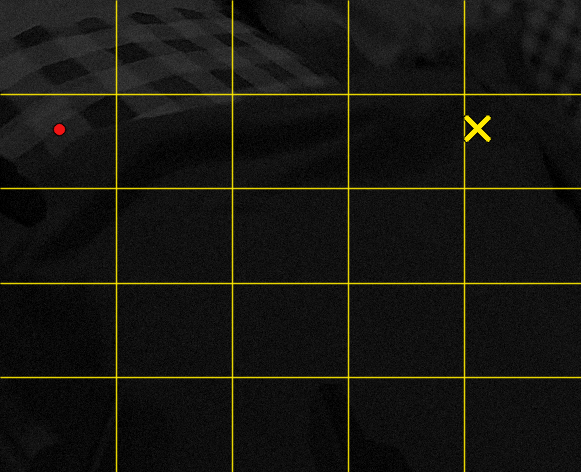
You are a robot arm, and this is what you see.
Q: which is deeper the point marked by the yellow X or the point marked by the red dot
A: point marked by the yellow X
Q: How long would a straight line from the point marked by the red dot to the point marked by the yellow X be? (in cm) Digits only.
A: 28.5
